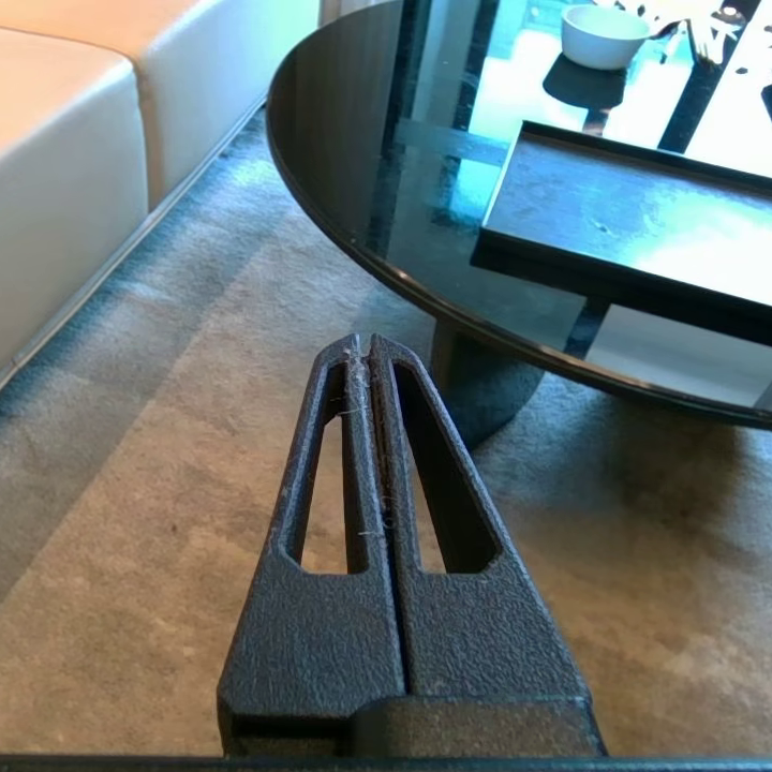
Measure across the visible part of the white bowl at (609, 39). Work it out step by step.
Physical span ≈ 10.4 cm
Edges: (562, 32), (641, 44)
Span in pixels = √((641 - 562)² + (44 - 32)²) = 80 px
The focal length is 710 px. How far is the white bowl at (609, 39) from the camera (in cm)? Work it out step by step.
Distance from the camera = focal length · physical span / span in pixels = 710 · 10.4 / 80 = 92.3 cm
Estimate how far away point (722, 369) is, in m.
0.56
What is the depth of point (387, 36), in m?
0.98
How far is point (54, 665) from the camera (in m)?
0.80
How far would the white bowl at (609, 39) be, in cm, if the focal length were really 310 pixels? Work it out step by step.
Distance from the camera = focal length · physical span / span in pixels = 310 · 10.4 / 80 = 40.3 cm
